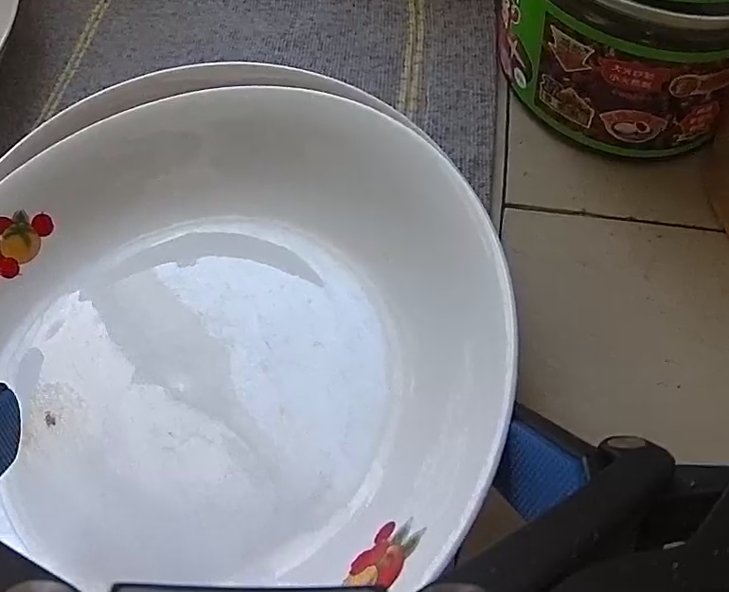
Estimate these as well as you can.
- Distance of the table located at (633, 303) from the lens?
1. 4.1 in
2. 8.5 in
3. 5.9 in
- 2
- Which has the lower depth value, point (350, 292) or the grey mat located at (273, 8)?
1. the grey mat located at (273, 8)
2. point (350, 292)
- 2
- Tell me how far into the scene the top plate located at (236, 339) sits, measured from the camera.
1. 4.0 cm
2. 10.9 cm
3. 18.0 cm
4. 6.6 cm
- 3
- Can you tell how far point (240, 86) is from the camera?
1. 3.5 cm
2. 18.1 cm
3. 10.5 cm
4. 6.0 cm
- 2
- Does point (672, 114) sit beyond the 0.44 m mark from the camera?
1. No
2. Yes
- 1
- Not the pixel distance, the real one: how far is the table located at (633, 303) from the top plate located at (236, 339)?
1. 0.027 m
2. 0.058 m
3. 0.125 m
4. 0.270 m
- 3
